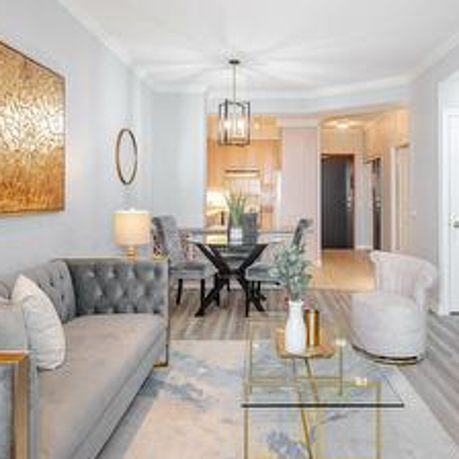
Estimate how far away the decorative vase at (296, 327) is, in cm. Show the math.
Opposite edges: (293, 300), (295, 355)
Actual size ≈ 29.7 cm
Size in the image = √((295 − 293)² + (355 − 300)²) = 55 px
Focal length ≈ 430 px
Depth = focal length × actual size / size in the image = 430 × 29.7 / 55 = 232.2 cm
